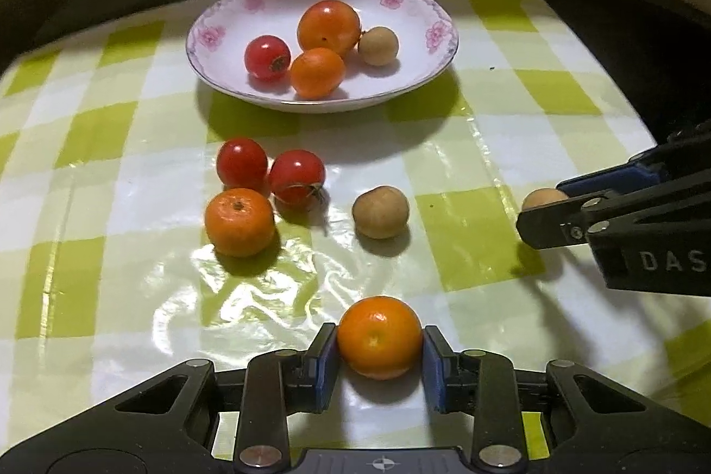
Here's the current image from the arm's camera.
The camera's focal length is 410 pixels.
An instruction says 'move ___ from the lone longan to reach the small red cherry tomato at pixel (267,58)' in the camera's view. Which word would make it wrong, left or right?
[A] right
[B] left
[A]
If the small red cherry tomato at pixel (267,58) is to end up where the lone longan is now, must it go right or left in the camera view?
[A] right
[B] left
[A]
